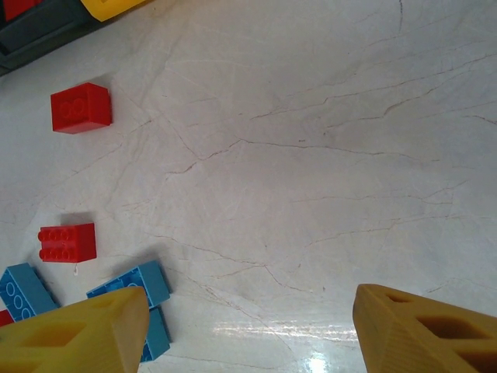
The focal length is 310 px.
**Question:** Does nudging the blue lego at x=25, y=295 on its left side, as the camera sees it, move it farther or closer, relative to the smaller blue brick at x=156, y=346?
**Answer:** closer

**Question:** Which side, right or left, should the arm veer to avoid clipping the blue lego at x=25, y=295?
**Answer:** right

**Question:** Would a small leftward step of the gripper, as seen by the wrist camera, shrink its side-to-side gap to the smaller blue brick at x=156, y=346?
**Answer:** yes

